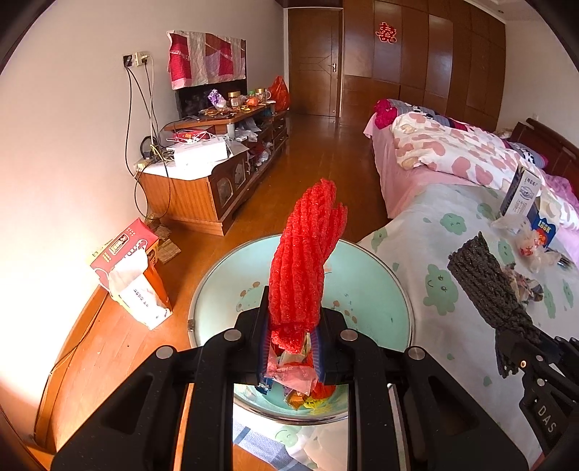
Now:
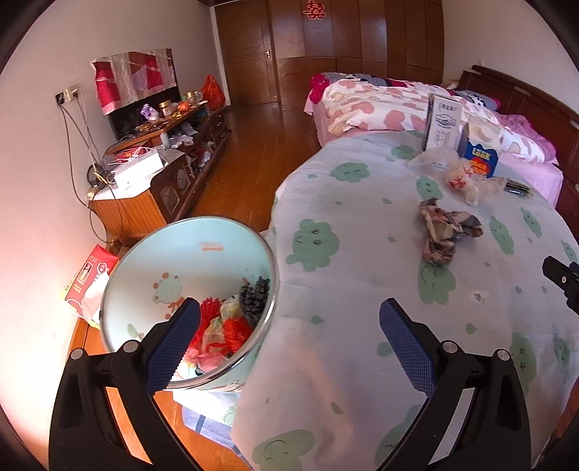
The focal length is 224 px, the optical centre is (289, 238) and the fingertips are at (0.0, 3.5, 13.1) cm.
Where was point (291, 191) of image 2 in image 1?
[411, 232]
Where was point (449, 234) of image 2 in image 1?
[526, 298]
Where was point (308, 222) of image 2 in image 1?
[434, 268]
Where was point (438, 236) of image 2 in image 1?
[519, 298]
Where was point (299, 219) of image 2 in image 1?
[426, 263]
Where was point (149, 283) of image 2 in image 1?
[238, 290]
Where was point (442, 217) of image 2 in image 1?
[523, 283]
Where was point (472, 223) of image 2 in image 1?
[538, 290]
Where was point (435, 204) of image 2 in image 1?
[514, 268]
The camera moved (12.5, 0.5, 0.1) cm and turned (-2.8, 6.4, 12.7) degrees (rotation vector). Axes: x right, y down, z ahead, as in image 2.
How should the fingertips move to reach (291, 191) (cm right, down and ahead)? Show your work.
Same point in image 1: (411, 232)
Lens distortion: too large to triangulate
Estimated depth ~ 28.5 cm
Right of the camera = (x - centre x) * depth / focal length = (291 - 289) * 28.5 / 224 = 0.3 cm
Down from the camera = (y - centre y) * depth / focal length = (191 - 238) * 28.5 / 224 = -6.0 cm
Offset = (right, down, depth) - fingertips = (0.3, -6.0, 28.5) - (0.0, 3.5, 13.1) = (0.3, -9.5, 15.4) cm
Between the fingers? no
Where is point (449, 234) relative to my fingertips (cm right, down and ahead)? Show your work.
Same point in image 1: (526, 298)
Lens distortion: too large to triangulate
Estimated depth ~ 18.1 cm
Right of the camera ~ 15.9 cm
Down from the camera ~ -0.4 cm
Offset = (right, down, depth) - fingertips = (15.9, -0.4, 18.1) - (0.0, 3.5, 13.1) = (15.9, -3.9, 5.0) cm
Between the fingers? no
